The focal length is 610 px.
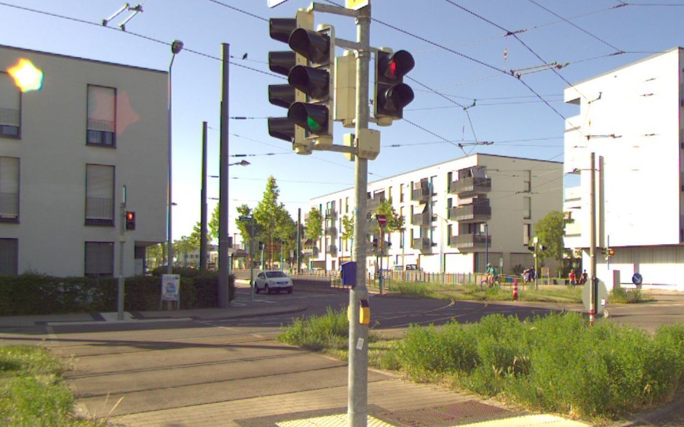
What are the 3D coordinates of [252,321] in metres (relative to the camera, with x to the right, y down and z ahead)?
(-2.27, 2.66, 15.53)

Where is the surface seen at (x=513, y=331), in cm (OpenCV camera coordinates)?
(239, 157, 825)

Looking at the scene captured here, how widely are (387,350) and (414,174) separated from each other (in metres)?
68.1

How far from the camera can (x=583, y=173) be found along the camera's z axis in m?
49.2

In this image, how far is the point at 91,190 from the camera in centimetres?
2389

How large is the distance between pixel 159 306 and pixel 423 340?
14.7m

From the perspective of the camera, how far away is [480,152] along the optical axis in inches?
2566

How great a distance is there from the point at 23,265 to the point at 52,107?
5663 millimetres

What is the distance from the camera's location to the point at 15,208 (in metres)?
22.5

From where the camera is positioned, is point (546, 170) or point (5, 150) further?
point (546, 170)

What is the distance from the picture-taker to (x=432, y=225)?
2839 inches

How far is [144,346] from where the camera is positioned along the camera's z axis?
10793 mm

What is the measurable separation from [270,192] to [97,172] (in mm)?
31435

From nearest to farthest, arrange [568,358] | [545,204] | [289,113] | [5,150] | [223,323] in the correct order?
1. [289,113]
2. [568,358]
3. [223,323]
4. [5,150]
5. [545,204]

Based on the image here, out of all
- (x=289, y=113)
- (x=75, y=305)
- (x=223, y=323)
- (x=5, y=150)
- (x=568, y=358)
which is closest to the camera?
(x=289, y=113)

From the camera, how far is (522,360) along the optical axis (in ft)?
22.7

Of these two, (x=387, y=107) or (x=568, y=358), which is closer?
(x=387, y=107)

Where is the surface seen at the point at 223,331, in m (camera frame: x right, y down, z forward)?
(-2.54, 2.46, 13.17)

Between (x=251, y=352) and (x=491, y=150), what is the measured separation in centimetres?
5924

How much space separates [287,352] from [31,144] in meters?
17.2

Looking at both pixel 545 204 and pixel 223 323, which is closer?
pixel 223 323

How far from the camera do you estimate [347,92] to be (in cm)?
533

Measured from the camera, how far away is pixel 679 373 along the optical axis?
21.2 feet
